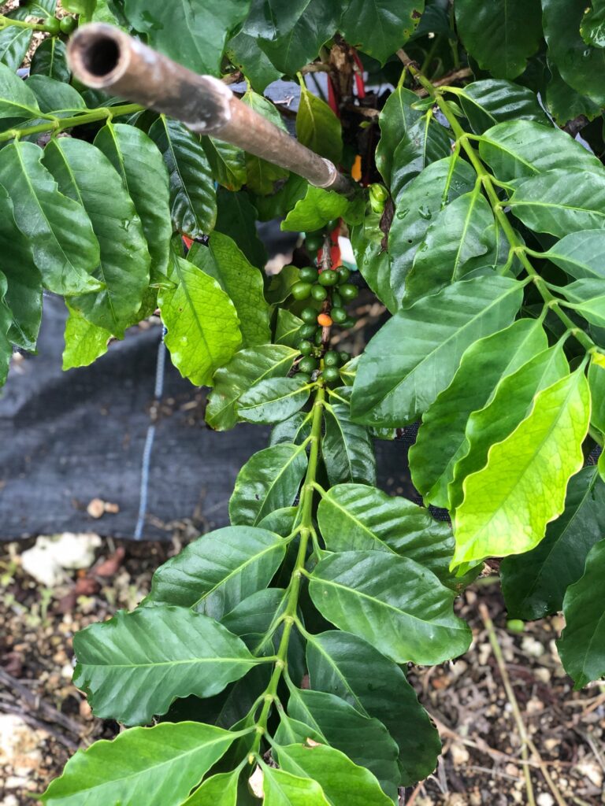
Longest side of the pale green leaf near (525, 475) — how long? No need to be exact. Use a full sentence.
Judging from the image, the pale green leaf near (525, 475) is about 5 in long.

What width must the gripper clear to close on the pale green leaf near (525, 475)? No need to be exact. Use a full sentence.
The width of the pale green leaf near (525, 475) is 2 in.

How far back from the lens is the pale green leaf near (525, 475)? No need to be exact. Use a full sentence.
The pale green leaf near (525, 475) has a depth from the camera of 23 in.

